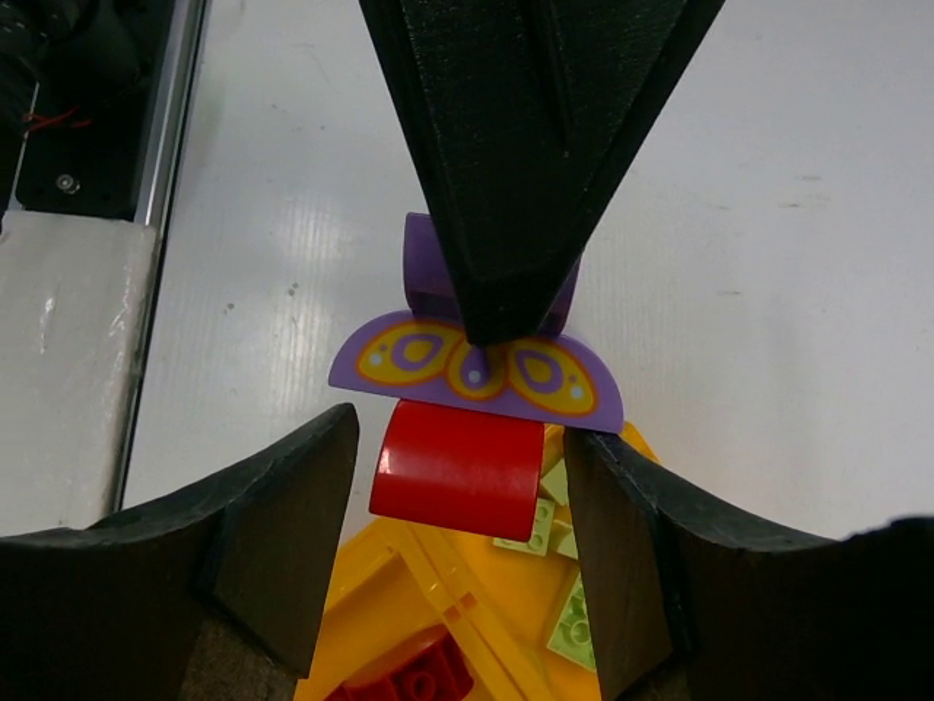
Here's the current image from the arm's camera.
The red brick located at (x=453, y=470) is how far from the camera? -> 11.1 centimetres
